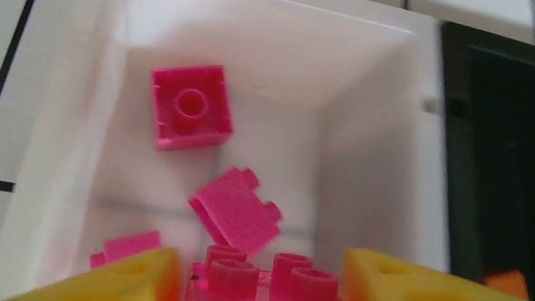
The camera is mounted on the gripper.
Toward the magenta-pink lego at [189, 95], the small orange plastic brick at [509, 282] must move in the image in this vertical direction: up.
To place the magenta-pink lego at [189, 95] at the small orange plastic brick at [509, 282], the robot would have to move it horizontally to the right in the image.
